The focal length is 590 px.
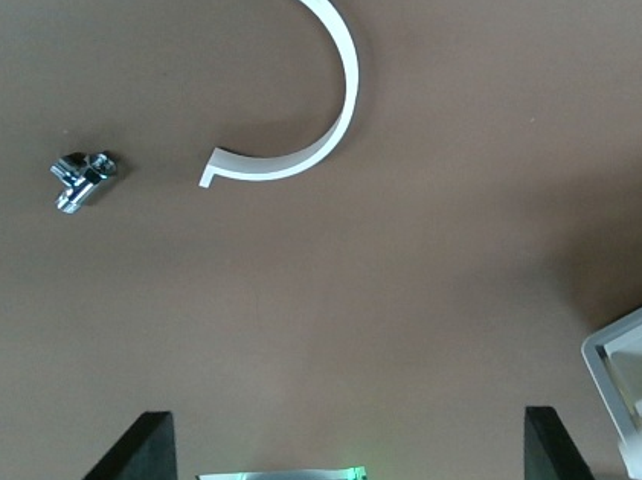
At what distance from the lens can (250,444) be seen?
675 mm

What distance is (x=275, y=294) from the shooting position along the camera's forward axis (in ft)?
1.821

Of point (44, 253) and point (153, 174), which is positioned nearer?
point (153, 174)

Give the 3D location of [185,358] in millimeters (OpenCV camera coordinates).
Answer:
(-132, 117, 613)

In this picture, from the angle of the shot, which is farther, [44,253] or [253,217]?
[44,253]

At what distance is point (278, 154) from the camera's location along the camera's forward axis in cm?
47.5

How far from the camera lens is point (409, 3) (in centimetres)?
39.6

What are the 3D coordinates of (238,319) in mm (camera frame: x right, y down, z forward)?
(-76, 74, 577)

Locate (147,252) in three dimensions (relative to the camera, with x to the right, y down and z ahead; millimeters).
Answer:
(-152, 10, 545)

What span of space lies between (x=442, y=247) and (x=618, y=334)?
0.177m

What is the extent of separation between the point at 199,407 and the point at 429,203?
1.122ft

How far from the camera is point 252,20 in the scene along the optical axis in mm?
418

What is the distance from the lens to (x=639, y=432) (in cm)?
42.4

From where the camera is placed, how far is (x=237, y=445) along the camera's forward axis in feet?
2.229

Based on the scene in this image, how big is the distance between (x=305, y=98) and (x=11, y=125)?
9.33 inches

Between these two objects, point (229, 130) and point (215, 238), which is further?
point (215, 238)

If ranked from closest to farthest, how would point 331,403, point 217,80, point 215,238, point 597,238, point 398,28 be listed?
1. point 398,28
2. point 217,80
3. point 597,238
4. point 215,238
5. point 331,403

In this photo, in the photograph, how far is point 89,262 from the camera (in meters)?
0.559

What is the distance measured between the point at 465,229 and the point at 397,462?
1.025 feet

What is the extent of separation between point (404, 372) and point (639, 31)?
0.374 m

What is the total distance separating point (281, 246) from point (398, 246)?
0.335 feet

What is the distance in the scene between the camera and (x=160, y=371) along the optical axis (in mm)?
626

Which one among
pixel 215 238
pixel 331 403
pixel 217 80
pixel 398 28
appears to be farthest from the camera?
pixel 331 403
